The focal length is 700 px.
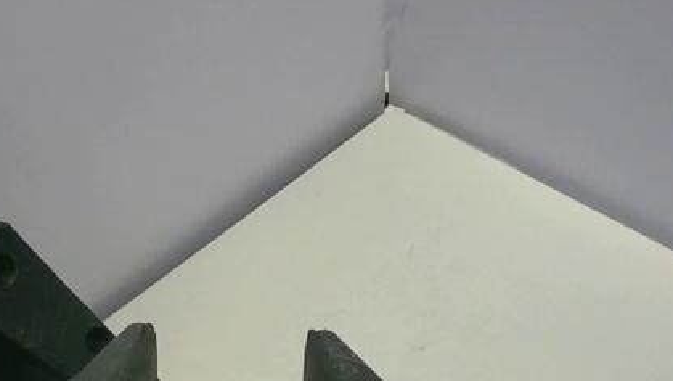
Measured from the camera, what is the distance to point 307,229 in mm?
866

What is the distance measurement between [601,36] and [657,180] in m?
0.17

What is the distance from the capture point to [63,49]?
604 millimetres

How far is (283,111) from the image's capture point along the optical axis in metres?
0.87

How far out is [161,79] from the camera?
703 millimetres

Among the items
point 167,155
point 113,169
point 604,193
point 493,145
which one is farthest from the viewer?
point 493,145

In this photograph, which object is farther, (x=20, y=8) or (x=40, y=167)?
(x=40, y=167)

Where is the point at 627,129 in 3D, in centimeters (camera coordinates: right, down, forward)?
(29.9, -6.1, 77.8)

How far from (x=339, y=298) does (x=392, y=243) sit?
10.1cm

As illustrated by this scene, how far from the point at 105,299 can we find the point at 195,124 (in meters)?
0.23

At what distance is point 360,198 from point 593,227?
0.27 metres

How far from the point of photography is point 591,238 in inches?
32.82

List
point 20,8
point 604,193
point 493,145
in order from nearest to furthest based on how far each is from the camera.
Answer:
point 20,8, point 604,193, point 493,145

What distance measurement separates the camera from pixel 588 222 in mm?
850

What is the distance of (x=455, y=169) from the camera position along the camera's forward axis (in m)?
0.92

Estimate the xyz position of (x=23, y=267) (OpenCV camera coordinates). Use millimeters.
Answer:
(-78, 19, 163)

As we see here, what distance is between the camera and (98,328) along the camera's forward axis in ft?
0.59

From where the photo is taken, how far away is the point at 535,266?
81.0 cm

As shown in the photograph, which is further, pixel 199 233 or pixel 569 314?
pixel 199 233

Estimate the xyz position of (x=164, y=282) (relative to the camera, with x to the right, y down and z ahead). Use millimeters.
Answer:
(-208, 110, 818)

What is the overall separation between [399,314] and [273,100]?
0.957 ft

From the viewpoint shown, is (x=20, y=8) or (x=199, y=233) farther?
(x=199, y=233)

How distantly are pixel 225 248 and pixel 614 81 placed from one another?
18.18 inches
